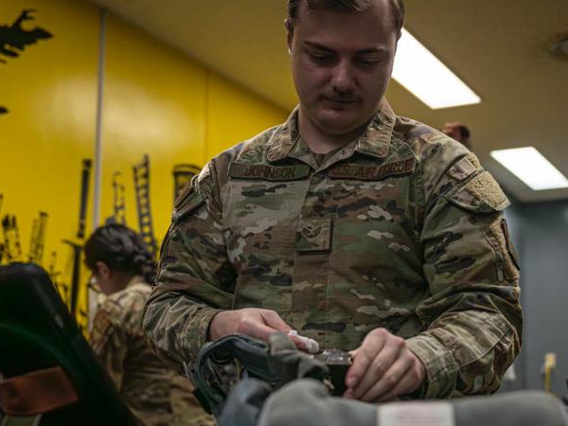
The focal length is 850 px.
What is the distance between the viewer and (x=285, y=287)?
1.27m

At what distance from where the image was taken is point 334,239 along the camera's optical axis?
1.26m

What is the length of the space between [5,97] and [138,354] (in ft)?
4.02

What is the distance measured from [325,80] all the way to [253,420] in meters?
0.66

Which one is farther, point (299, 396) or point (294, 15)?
point (294, 15)

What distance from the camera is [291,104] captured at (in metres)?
5.40

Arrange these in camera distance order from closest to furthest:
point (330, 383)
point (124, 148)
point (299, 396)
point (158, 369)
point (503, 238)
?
point (299, 396) < point (330, 383) < point (503, 238) < point (158, 369) < point (124, 148)

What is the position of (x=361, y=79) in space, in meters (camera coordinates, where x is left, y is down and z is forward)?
(-0.11, -0.20, 1.24)

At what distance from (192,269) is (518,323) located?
1.63 feet

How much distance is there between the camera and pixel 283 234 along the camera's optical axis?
1.29m

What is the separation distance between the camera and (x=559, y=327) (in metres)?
7.99

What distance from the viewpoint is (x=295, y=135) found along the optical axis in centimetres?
137

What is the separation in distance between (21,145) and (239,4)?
1.19 m

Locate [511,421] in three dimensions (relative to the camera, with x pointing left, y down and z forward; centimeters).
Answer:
(-17, 16, 62)

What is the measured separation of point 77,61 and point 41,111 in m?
0.35

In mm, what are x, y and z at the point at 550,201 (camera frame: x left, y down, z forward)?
(-2617, -116, 8186)

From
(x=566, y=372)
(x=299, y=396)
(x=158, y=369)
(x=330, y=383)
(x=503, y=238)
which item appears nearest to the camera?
(x=299, y=396)

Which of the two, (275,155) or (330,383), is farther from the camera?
(275,155)

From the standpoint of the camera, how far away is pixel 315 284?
4.11 ft

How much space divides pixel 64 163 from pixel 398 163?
2.59m

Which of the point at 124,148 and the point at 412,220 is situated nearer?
the point at 412,220

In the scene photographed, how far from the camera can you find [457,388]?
1.04 m

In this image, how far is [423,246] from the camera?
1218mm
